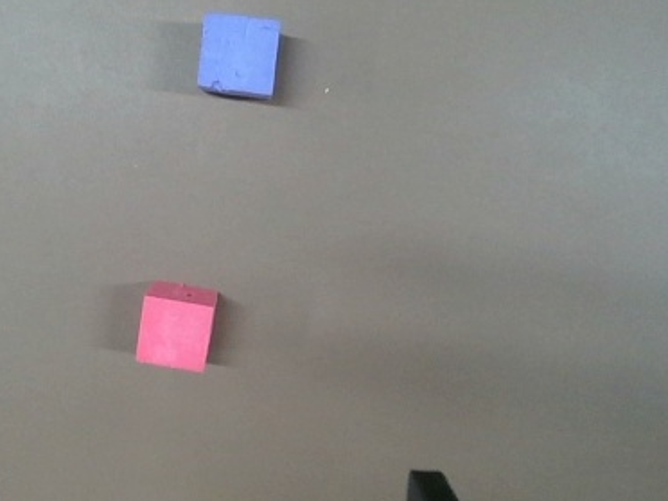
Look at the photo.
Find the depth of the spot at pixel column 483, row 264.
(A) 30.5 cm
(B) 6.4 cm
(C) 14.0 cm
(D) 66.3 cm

D

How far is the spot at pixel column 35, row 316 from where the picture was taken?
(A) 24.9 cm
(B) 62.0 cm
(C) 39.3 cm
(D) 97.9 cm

B

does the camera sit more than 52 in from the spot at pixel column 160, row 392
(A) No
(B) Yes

A

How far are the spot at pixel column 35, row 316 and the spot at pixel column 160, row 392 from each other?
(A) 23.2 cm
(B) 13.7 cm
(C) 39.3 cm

B

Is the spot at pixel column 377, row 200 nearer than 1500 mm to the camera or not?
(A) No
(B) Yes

B

